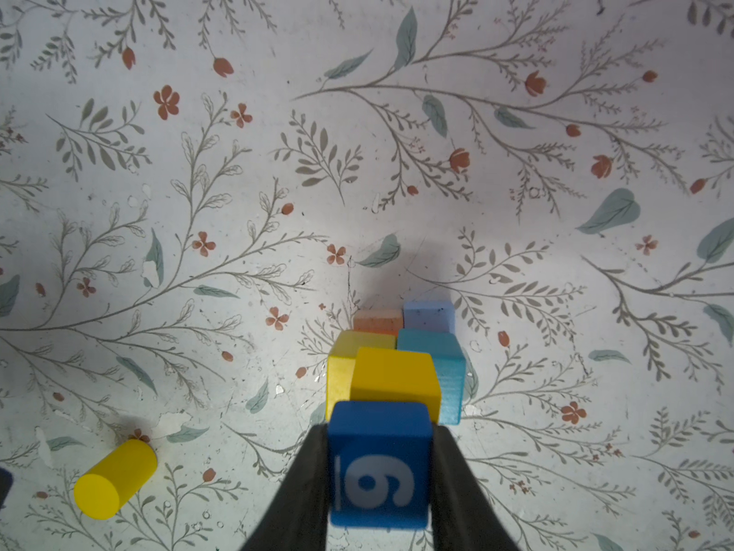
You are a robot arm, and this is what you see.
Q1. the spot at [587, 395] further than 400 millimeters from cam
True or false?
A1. false

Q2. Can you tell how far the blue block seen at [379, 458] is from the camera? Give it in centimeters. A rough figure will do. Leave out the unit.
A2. 8

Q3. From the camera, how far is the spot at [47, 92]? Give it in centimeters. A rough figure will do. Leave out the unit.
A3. 19

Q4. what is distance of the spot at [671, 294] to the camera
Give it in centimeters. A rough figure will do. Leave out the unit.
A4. 17

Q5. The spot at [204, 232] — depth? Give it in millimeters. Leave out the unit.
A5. 195

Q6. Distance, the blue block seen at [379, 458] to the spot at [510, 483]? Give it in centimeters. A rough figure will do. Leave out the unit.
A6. 17

